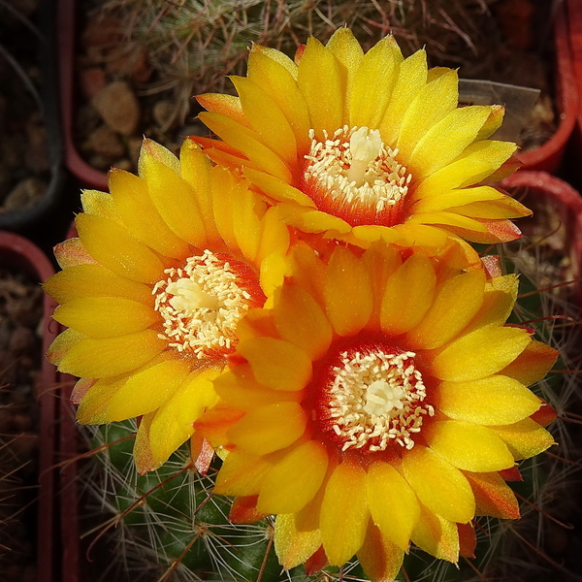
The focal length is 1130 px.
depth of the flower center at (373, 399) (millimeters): 118
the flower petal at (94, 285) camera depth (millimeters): 123
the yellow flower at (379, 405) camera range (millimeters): 119
